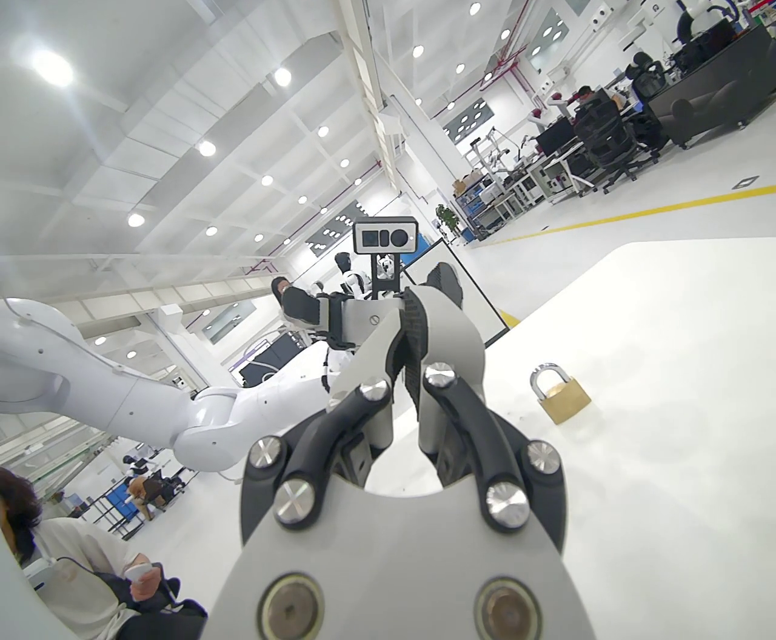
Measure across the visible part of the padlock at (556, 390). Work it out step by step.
Physical size ≈ 4.3 cm
Edges: (539, 403), (573, 378)
Apparent size = √((573 − 539)² + (403 − 378)²) = 42 px
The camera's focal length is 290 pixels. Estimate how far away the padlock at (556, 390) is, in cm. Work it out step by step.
Depth = focal length × physical size ÷ apparent size = 290 × 4.3 ÷ 42 = 29.7 cm
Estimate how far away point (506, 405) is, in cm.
38.9
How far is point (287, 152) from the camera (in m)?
4.67
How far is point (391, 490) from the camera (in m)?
0.40
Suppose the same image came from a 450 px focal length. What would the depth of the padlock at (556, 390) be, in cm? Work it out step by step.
Depth = focal length × physical size ÷ apparent size = 450 × 4.3 ÷ 42 = 46.1 cm
